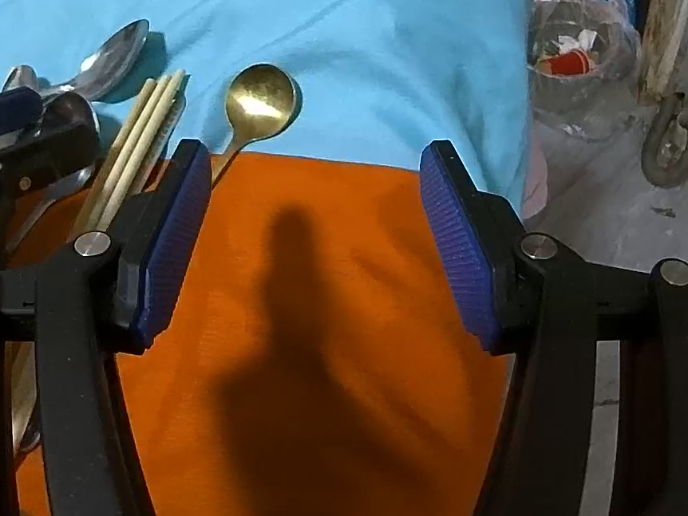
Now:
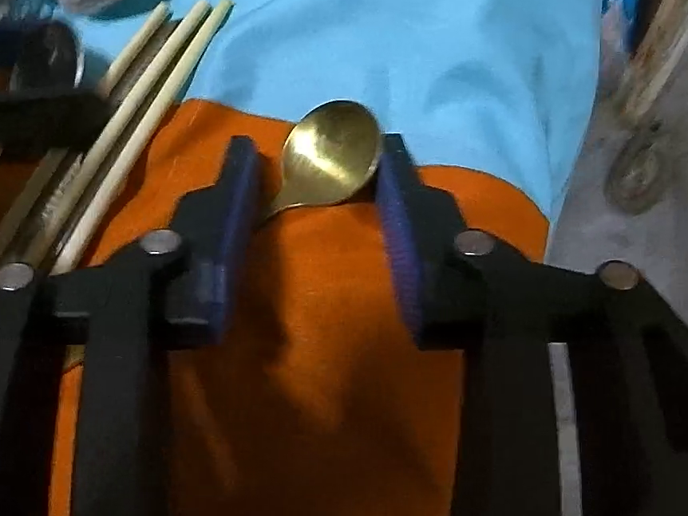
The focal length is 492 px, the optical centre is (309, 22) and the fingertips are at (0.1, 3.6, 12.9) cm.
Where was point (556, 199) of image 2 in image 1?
[499, 185]
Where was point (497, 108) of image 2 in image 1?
[423, 121]
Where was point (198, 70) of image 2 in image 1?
[179, 127]
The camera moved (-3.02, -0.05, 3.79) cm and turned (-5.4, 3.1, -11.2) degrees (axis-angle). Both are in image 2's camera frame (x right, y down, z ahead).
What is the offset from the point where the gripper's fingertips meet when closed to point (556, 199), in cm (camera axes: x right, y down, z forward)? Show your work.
Match in image 1: (499, 185)
Lens distortion: too large to triangulate
Depth by eye ≈ 13.6 cm
Right of the camera ≈ 8.0 cm
Down from the camera ≈ 5.7 cm
Offset = (right, down, depth) − fingertips = (8.0, 5.7, 13.6) − (0.1, 3.6, 12.9) = (7.9, 2.1, 0.7) cm
Is that point where the fingertips would close? no
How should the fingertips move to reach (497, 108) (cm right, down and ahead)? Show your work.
Match in image 1: (423, 121)
Lens distortion: too large to triangulate
Depth by eye ≈ 13.0 cm
Right of the camera ≈ 5.3 cm
Down from the camera ≈ 2.4 cm
Offset = (right, down, depth) − fingertips = (5.3, 2.4, 13.0) − (0.1, 3.6, 12.9) = (5.2, -1.2, 0.1) cm
Is that point where the fingertips would close? no
